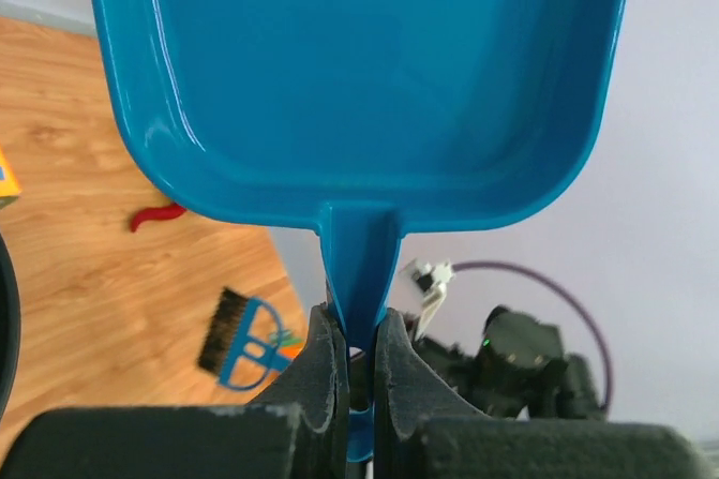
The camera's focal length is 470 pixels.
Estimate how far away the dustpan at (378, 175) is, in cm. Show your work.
True size ≈ 10.6 cm
Endpoints: (147, 175), (574, 175)
Size in the image = 574 − 147 = 427 px
Distance from the camera = focal length × true size / size in the image = 470 × 10.6 / 427 = 11.7 cm
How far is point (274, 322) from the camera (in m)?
0.828
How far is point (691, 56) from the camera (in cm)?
66.0
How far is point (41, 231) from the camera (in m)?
0.514
